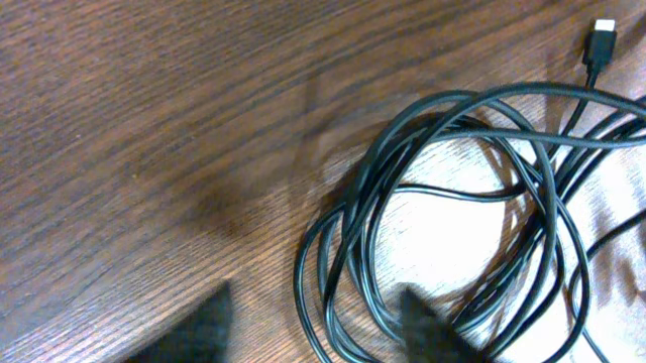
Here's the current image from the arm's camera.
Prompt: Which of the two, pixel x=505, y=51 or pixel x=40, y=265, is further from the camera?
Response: pixel x=505, y=51

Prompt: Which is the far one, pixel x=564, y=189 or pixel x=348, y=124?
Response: pixel x=564, y=189

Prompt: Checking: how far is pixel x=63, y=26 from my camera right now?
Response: 3.6 inches

